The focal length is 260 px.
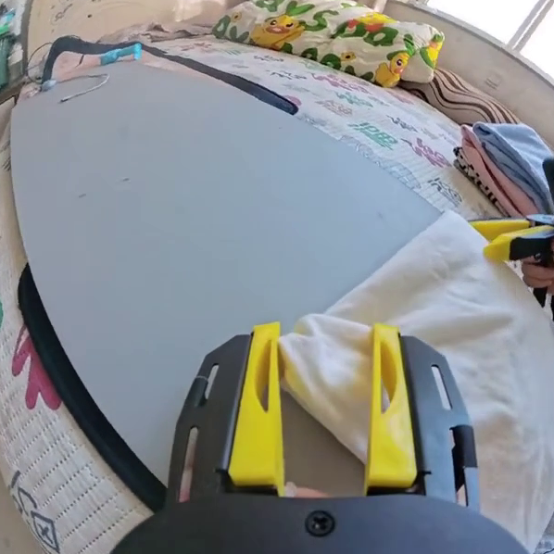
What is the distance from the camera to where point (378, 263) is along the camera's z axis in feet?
1.024

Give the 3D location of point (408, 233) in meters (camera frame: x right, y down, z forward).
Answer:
(0.196, -0.071, 0.362)

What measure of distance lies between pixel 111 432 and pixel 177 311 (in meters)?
0.122

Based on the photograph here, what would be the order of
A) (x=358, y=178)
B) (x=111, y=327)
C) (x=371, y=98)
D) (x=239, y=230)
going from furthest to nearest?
(x=371, y=98) > (x=358, y=178) > (x=239, y=230) > (x=111, y=327)

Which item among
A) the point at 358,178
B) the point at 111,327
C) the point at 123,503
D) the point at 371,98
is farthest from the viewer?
the point at 371,98

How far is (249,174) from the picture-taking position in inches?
14.86

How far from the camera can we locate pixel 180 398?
0.191 meters

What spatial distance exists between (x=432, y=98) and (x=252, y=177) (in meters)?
1.666

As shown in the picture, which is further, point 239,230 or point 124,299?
point 239,230

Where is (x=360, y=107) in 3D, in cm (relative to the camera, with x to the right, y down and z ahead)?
(24.6, -57.2, 73.8)

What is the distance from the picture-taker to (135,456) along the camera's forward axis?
16.0 cm

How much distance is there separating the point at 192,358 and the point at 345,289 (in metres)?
0.172

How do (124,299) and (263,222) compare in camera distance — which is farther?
(263,222)

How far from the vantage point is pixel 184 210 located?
315 millimetres

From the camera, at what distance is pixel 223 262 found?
0.903ft

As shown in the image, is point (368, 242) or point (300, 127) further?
point (300, 127)

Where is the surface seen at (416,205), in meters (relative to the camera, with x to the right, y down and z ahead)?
(0.247, -0.140, 0.423)

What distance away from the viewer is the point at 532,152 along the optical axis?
493mm

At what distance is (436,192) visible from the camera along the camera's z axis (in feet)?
1.646

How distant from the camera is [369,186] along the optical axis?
422 millimetres

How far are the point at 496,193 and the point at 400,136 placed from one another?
320 mm

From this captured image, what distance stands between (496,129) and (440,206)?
40.8 cm

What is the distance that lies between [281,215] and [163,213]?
5.78 inches
